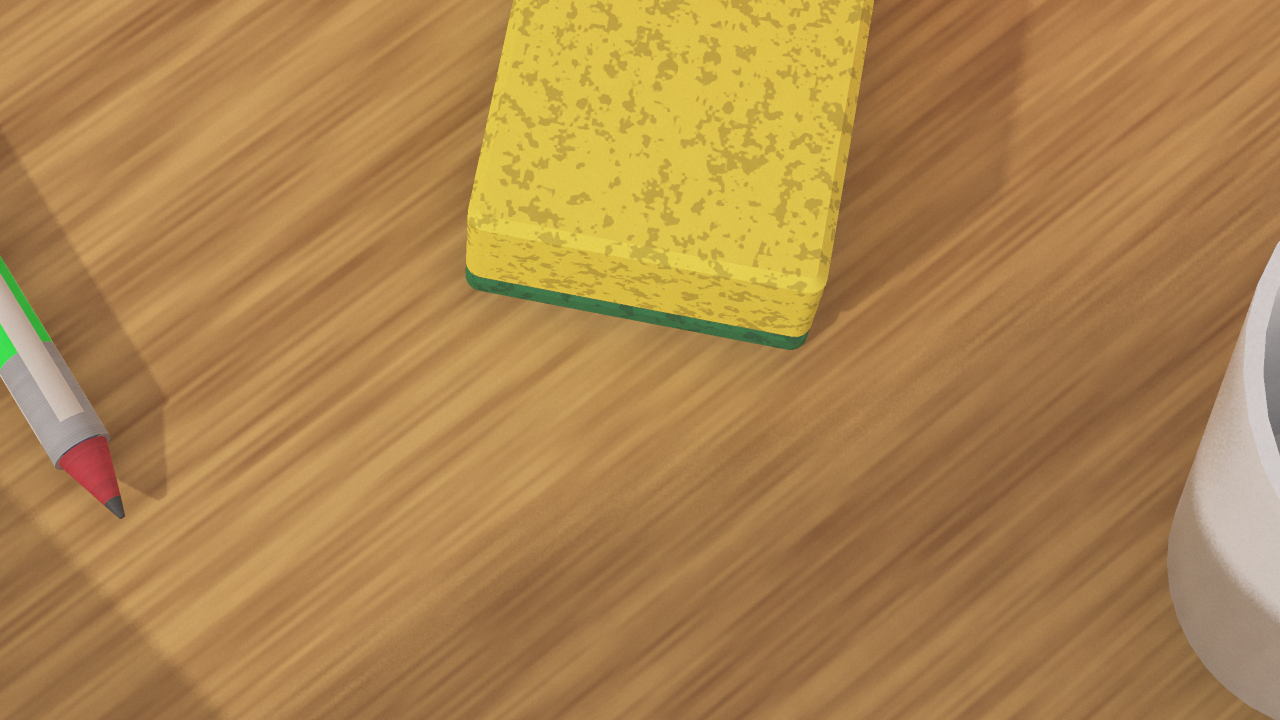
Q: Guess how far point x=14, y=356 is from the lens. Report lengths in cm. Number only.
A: 51.9
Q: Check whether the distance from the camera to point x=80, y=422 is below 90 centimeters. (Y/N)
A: Y
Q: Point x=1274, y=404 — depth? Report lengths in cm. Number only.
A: 52.2
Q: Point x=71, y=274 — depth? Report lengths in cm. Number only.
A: 53.7
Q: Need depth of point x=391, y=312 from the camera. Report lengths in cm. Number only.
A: 53.8
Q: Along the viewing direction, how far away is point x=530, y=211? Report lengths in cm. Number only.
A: 51.2
